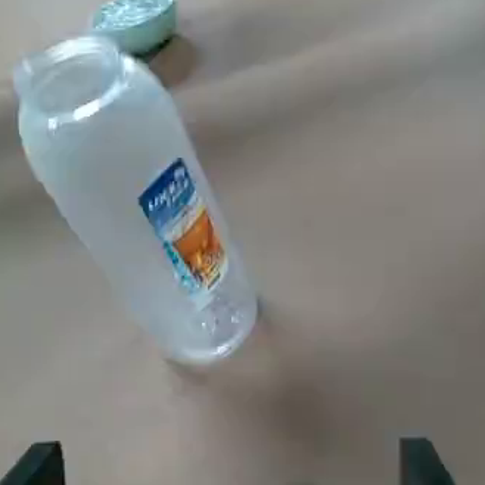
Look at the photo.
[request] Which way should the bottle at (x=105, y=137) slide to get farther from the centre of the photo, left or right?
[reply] left
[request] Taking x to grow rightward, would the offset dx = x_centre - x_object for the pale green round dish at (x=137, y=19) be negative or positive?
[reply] positive
